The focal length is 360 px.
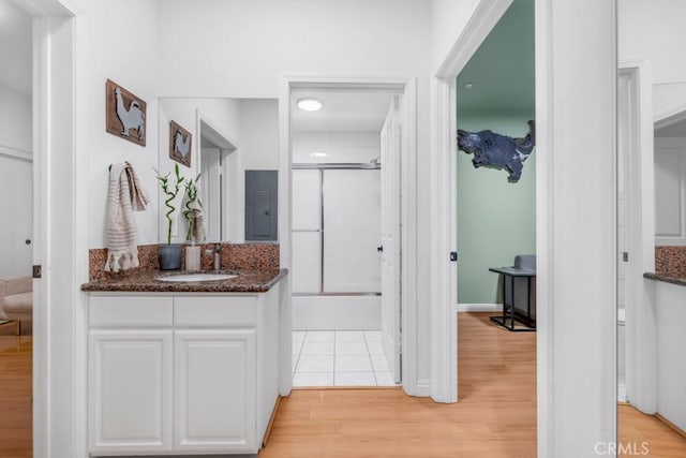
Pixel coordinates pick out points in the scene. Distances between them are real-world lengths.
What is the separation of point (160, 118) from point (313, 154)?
8.29 feet

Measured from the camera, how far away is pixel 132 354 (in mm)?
1613

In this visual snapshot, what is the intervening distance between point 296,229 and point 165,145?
2.51 m

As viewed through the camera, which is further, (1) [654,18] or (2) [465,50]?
(2) [465,50]

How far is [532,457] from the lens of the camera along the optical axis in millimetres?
1717

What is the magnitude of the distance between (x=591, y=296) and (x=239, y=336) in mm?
1341

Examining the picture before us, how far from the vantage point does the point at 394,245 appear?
8.25 feet

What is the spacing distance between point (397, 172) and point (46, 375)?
2165 mm

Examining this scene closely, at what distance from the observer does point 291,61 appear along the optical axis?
2322 mm

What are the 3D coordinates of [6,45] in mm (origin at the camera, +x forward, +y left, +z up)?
(1749, 1617, 882)

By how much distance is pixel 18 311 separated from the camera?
1.68m

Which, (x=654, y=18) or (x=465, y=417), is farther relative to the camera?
(x=465, y=417)

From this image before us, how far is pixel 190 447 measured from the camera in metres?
1.62

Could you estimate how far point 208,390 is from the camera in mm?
1616

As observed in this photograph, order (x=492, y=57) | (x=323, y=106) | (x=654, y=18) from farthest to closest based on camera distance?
1. (x=323, y=106)
2. (x=492, y=57)
3. (x=654, y=18)

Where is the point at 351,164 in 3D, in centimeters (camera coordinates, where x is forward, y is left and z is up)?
(467, -10, 83)

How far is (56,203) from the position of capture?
62.9 inches

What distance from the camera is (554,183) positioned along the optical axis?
1.13 meters

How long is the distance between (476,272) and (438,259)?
259 centimetres

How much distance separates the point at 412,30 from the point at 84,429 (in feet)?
9.15

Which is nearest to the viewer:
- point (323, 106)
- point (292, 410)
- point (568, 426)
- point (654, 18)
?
point (654, 18)

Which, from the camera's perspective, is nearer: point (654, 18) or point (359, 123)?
point (654, 18)

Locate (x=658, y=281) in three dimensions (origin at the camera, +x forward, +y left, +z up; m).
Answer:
(0.77, -0.66, -0.11)
